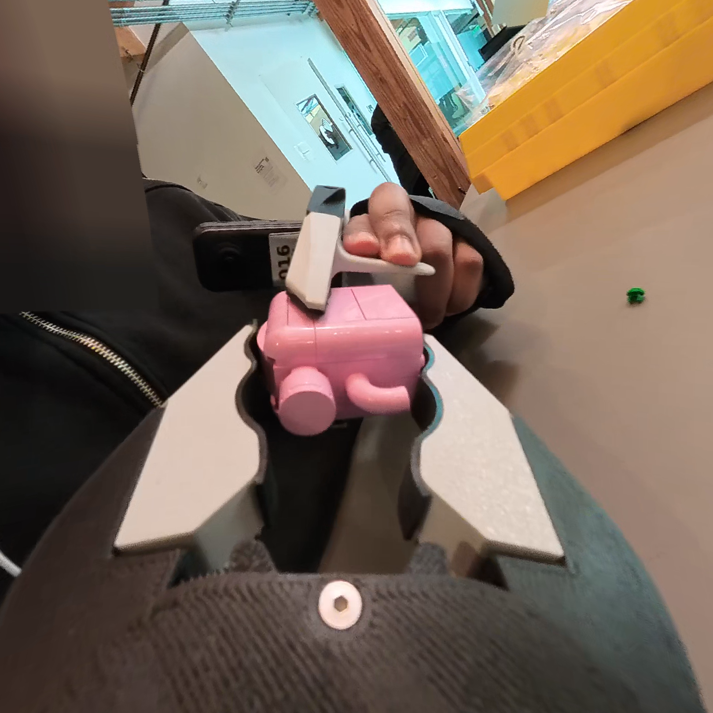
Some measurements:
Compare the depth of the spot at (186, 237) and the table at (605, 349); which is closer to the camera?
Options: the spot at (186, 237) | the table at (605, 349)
the table at (605, 349)
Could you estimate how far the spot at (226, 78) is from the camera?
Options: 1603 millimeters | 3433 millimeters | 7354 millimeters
3433 millimeters
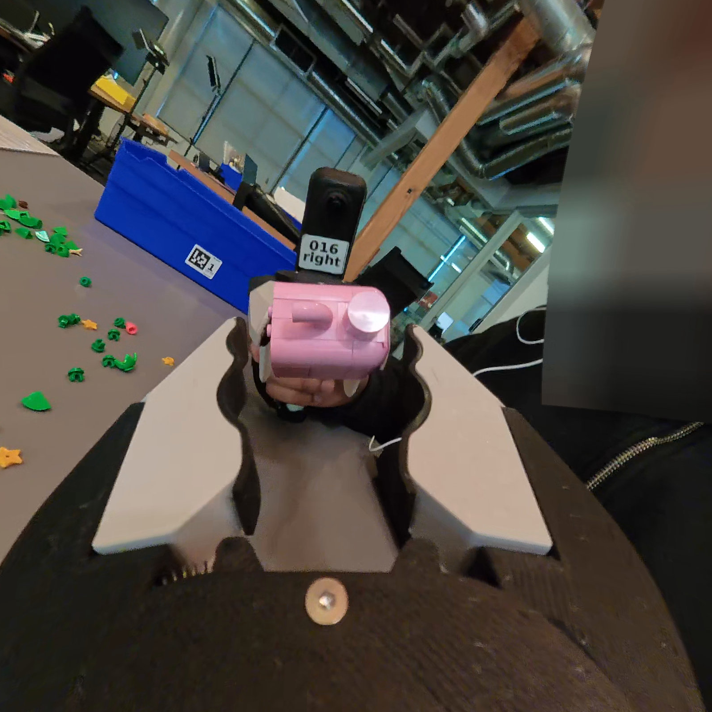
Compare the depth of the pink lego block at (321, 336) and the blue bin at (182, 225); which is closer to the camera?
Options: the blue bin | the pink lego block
the pink lego block
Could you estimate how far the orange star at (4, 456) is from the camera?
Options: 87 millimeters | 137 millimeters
137 millimeters
